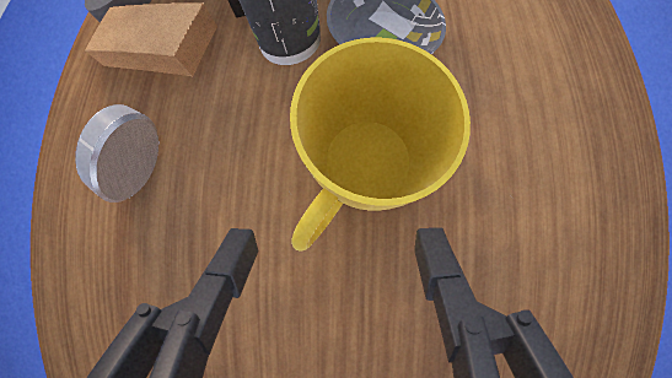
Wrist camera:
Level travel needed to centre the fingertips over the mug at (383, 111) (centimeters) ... 6.8 centimeters
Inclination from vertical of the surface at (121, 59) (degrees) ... 0°
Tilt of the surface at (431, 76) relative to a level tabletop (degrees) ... 90°
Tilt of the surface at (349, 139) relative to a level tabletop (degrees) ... 0°
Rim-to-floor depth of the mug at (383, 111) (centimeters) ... 10.8 centimeters
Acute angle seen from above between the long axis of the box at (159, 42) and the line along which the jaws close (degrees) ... 14°
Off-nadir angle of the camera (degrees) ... 8°
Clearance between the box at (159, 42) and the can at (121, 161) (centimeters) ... 5.8 centimeters
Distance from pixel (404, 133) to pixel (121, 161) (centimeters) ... 24.8 centimeters
